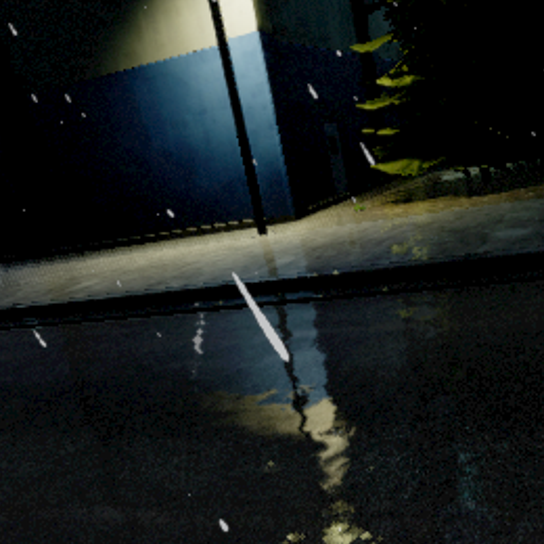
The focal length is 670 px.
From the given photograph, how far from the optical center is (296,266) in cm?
1078

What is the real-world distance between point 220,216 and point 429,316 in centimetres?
1450

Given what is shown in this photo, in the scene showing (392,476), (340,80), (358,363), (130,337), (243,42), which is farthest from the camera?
(340,80)

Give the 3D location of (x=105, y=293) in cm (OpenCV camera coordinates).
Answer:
(-281, 42, 1200)

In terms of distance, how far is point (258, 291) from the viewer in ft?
33.0

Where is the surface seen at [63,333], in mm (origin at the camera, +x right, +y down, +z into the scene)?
(-3128, 982, 10668)

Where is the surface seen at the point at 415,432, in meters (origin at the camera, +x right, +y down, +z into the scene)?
(1.02, 1.13, 4.54)

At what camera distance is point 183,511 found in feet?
13.8

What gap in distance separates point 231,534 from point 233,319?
5513 millimetres

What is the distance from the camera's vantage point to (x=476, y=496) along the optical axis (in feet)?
11.7

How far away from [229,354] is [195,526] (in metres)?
3.59

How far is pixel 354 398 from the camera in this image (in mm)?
5407

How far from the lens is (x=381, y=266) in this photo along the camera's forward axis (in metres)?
9.18

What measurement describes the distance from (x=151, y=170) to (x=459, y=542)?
65.1ft

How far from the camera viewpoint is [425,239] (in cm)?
1083

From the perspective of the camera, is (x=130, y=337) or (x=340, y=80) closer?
(x=130, y=337)

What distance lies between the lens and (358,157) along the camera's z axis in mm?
26295

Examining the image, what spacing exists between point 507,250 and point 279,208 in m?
11.6

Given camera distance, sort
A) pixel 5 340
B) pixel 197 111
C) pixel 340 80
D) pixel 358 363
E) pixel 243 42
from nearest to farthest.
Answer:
pixel 358 363 → pixel 5 340 → pixel 243 42 → pixel 197 111 → pixel 340 80

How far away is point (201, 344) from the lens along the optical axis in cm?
824

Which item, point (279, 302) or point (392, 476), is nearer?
point (392, 476)

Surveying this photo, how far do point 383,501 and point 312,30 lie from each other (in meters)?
21.9

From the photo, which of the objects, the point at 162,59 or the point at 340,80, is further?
the point at 340,80
